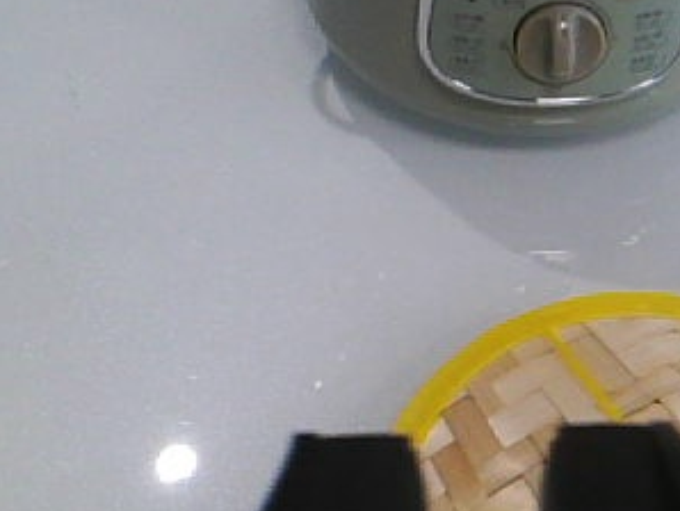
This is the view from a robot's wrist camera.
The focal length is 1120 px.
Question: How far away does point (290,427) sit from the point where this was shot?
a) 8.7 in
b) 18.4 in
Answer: b

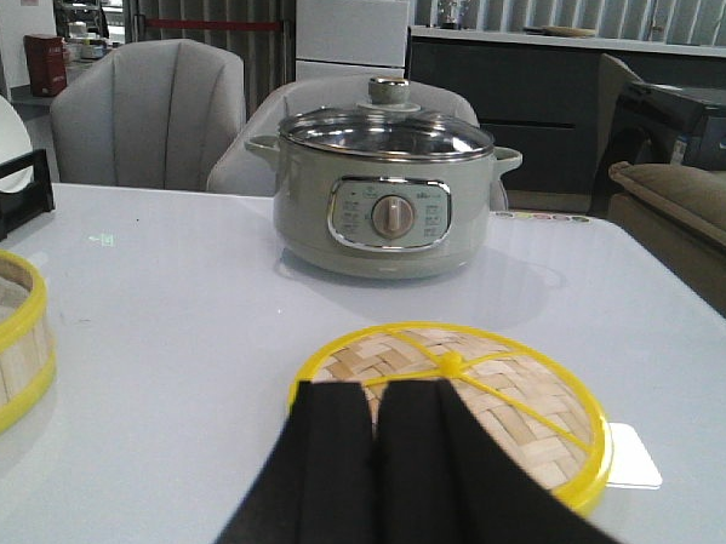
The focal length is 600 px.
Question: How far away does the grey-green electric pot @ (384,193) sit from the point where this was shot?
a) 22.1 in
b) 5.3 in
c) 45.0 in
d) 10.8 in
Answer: a

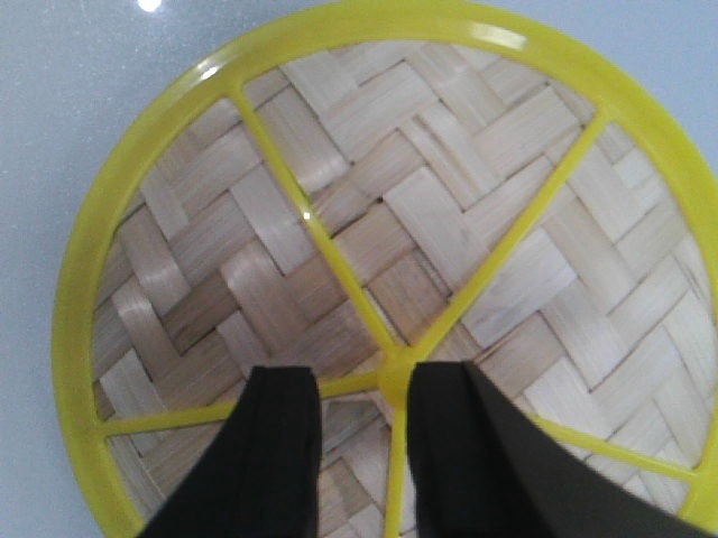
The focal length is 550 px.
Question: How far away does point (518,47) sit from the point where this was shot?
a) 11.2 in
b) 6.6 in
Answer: b

